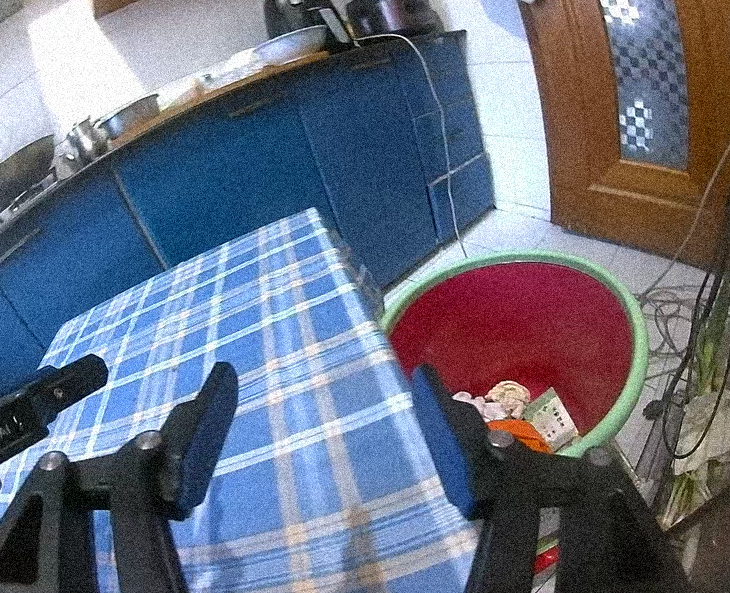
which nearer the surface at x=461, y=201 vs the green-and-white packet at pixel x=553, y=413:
the green-and-white packet at pixel x=553, y=413
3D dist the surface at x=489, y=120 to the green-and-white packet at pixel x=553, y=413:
1.196 metres
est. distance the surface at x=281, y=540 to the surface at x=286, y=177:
0.824 metres
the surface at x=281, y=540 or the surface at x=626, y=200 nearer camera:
the surface at x=281, y=540
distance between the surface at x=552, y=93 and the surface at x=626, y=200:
0.426 metres
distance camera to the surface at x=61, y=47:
0.630 metres
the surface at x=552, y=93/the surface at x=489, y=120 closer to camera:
the surface at x=552, y=93
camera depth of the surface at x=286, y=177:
0.849 metres
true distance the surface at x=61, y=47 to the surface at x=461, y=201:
1.594 metres
